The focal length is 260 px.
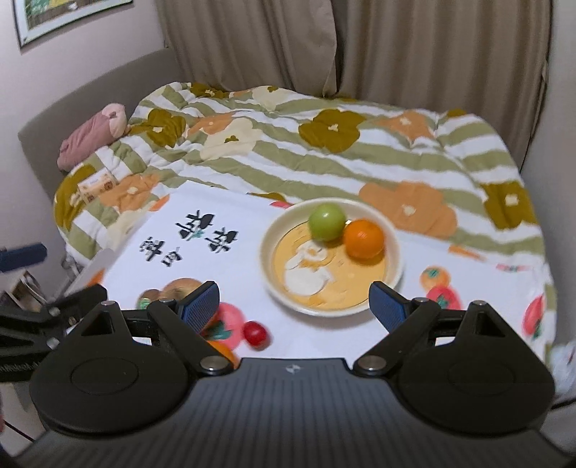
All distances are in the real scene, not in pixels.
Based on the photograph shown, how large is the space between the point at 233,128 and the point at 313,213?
82.1 centimetres

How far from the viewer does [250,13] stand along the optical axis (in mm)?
1070

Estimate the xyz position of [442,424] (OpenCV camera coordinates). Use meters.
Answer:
(0.028, 0.038, 0.033)

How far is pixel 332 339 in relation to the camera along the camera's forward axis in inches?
11.83

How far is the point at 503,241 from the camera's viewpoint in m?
0.55

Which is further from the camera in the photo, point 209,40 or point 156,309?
point 209,40

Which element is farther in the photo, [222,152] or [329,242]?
[222,152]

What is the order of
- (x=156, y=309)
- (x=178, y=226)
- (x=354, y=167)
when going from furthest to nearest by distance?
(x=354, y=167)
(x=178, y=226)
(x=156, y=309)

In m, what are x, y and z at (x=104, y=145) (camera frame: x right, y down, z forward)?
(-0.826, -0.334, 0.947)

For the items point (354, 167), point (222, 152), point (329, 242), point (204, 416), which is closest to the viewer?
point (204, 416)

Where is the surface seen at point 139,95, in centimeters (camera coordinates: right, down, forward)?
(-84.8, -70.2, 120.6)

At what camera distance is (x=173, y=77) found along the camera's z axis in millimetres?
1438

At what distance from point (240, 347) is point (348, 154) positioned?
2.408ft

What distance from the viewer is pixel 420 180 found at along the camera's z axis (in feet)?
2.42

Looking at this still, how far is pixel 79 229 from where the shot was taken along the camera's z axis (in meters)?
0.73

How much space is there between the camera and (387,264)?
1.173ft

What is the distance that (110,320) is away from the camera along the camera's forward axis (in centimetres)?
7.0

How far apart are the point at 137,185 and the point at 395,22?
130.0 cm

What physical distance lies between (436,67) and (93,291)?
1.39m

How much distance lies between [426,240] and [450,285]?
100mm

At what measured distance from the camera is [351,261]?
37.2 cm

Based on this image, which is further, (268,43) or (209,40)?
(209,40)

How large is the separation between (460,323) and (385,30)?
130.3 centimetres
